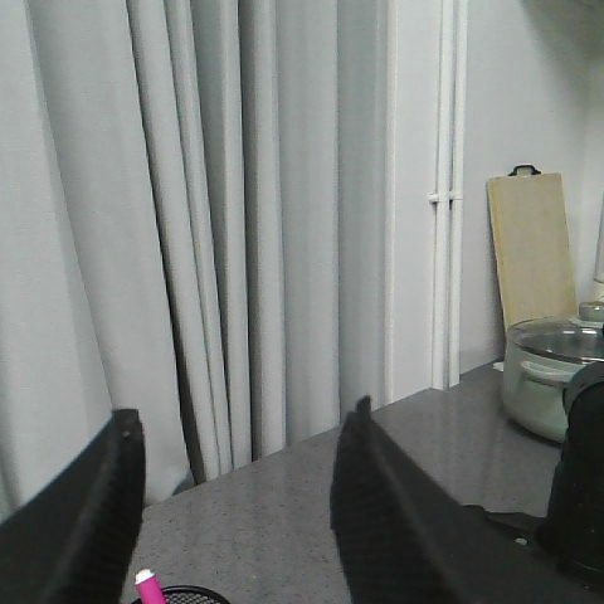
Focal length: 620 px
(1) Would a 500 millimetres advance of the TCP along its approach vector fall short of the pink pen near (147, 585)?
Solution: no
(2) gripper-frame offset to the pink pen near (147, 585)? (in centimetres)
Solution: left: 5.6 centimetres, down: 24.6 centimetres, forward: 20.2 centimetres
